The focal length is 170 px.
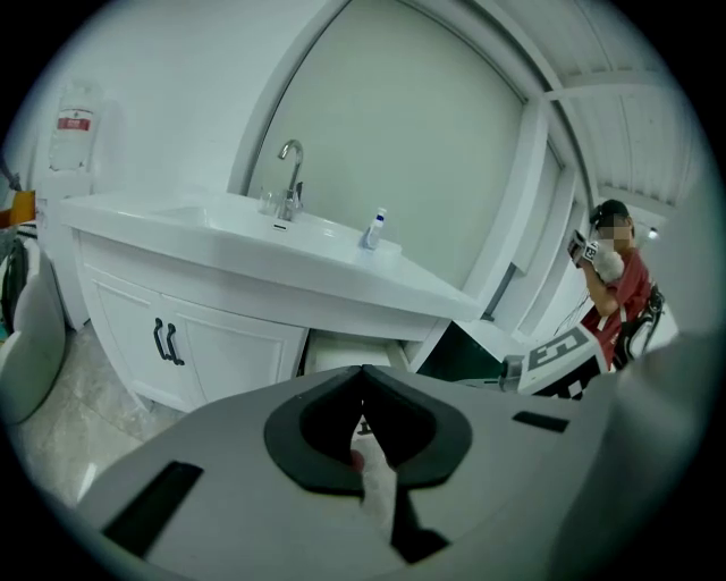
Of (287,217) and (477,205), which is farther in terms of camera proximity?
(477,205)

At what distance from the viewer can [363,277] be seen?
0.250m

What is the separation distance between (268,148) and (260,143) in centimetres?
4.5

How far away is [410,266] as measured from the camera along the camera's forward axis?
0.581 m

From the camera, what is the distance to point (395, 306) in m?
0.287

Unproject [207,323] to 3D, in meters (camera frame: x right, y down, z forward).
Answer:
(-0.282, 0.068, 0.252)

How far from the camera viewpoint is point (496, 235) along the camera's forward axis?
40.80 inches

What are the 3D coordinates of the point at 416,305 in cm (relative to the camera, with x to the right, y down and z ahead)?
(10.3, 3.3, 29.8)

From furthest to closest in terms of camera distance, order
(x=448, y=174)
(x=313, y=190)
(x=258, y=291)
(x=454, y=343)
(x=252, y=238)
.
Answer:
(x=448, y=174), (x=313, y=190), (x=454, y=343), (x=258, y=291), (x=252, y=238)

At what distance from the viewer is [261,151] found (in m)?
0.594

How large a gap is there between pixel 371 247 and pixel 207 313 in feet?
1.832

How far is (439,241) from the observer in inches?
39.89

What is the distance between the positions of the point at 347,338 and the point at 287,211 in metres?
0.468

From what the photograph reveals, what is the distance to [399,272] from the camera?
451 millimetres

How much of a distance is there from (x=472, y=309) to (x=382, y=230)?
67.3 centimetres

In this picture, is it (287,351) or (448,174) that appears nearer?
(287,351)

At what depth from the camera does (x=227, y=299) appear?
24.3cm
